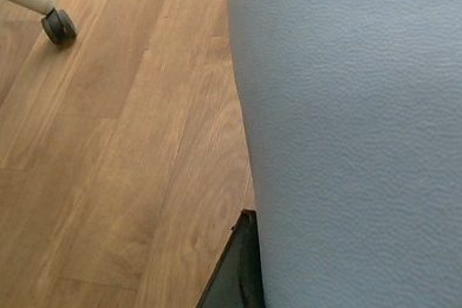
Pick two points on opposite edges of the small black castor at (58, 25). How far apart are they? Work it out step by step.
True size ≈ 5.4 cm
Endpoints: (51, 10), (65, 40)
Size in pixels = √((65 - 51)² + (40 - 10)²) = 33 px
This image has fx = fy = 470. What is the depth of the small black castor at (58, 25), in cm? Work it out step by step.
Distance from the camera = focal length × true size / size in pixels = 470 × 5.4 / 33 = 76.9 cm
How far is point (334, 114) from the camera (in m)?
0.065
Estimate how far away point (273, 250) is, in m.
0.070
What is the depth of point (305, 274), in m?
0.066
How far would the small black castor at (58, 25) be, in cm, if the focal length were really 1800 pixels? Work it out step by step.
Distance from the camera = focal length × true size / size in pixels = 1800 × 5.4 / 33 = 294.5 cm
